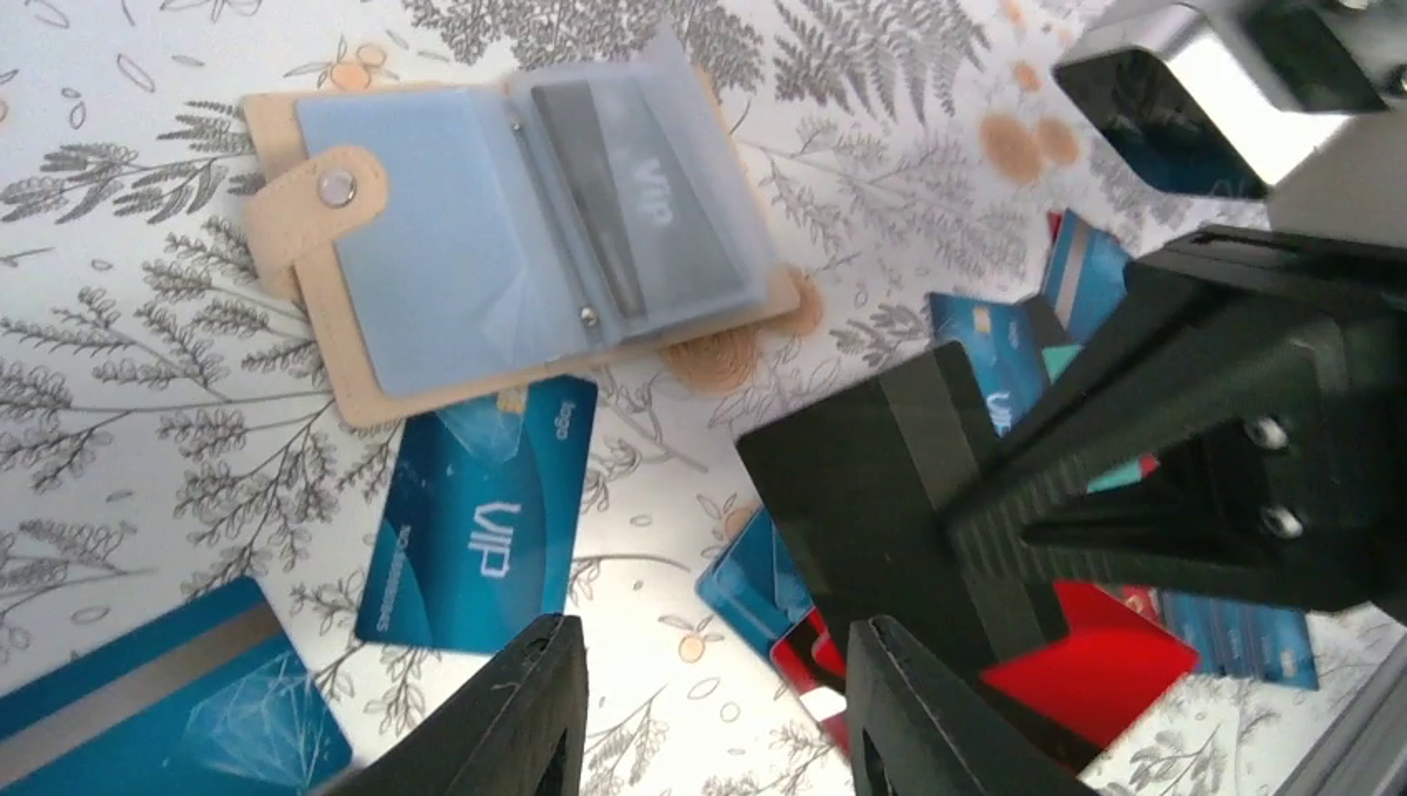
What's the camera's distance to the red-circled card at (808, 662)? Answer: about 0.229 meters
What's the camera's distance to the blue card at (472, 556)? Answer: about 0.201 meters
need width of the blue card at (472, 556) Answer: about 0.053 meters
I need the actual distance from the red-circled card at (808, 662) to the blue card at (472, 556), not the on-screen one. Answer: about 0.110 meters
